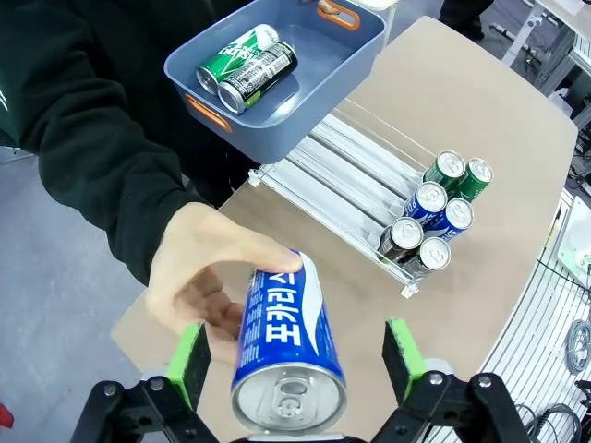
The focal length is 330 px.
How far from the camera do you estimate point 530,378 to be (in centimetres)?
63.6

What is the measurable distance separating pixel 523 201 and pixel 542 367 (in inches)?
17.69

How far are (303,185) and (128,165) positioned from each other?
40.0 centimetres

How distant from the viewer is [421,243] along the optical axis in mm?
487

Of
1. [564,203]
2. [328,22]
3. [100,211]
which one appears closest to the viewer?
[100,211]

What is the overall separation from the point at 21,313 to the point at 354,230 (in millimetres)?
1922

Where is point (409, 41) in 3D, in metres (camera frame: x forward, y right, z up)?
(0.787, 0.311, 0.505)

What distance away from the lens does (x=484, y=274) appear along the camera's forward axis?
0.59m

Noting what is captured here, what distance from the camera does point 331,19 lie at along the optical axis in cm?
45.8

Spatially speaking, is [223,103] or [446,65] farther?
[446,65]

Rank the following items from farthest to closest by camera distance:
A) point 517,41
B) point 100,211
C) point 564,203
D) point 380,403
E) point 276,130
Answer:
point 517,41
point 564,203
point 380,403
point 276,130
point 100,211

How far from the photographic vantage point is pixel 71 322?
54.58 inches

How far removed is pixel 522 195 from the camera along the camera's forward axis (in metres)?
0.65

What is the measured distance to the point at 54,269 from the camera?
1.47m

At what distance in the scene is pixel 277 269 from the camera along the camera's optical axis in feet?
0.68

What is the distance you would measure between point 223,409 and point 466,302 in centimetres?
49.8

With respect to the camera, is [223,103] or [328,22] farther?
[328,22]

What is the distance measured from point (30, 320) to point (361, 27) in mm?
2029

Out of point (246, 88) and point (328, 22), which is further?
point (328, 22)

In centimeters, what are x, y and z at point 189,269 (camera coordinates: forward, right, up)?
(21.1, -7.1, -3.0)

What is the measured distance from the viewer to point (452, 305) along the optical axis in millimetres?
577

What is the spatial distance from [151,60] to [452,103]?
0.67 meters

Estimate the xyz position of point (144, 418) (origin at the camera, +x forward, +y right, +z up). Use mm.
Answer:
(84, -48, -62)
